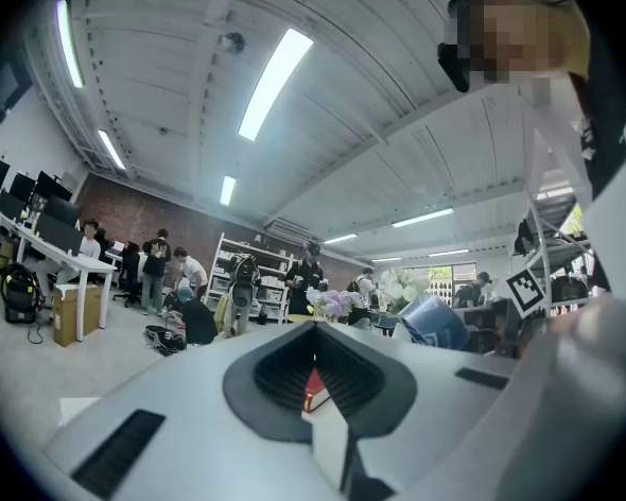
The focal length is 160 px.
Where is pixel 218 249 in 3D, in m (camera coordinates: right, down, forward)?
(-2.238, -0.002, 3.459)

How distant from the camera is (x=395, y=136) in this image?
141.0 cm

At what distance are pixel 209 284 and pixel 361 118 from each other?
4079 mm

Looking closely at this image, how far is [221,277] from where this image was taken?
3.55 m

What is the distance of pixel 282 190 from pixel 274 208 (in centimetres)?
90.9

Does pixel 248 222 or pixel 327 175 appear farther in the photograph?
pixel 248 222

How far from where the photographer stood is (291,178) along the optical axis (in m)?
2.73

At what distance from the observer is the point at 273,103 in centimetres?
108.0

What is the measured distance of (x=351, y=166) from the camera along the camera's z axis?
78.95 inches

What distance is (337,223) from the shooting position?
4.25m

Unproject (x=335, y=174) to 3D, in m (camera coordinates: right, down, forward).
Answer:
(0.340, -1.128, 2.227)

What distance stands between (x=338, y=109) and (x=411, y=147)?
3.385 feet

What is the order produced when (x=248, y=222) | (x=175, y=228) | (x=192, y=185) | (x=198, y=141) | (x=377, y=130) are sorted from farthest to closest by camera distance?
(x=248, y=222), (x=175, y=228), (x=192, y=185), (x=198, y=141), (x=377, y=130)

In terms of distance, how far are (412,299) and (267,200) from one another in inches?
144.44

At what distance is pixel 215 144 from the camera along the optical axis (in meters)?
2.00

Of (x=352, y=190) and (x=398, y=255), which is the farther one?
(x=398, y=255)

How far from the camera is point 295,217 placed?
4.20m

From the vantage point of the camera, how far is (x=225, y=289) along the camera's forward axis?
3.53m

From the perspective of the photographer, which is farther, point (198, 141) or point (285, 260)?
point (285, 260)

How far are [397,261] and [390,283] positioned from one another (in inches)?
199.60

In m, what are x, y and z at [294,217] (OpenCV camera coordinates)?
(-0.496, -0.895, 4.207)

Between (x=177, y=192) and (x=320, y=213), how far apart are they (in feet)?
12.69

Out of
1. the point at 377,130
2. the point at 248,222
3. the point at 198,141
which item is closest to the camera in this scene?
the point at 377,130
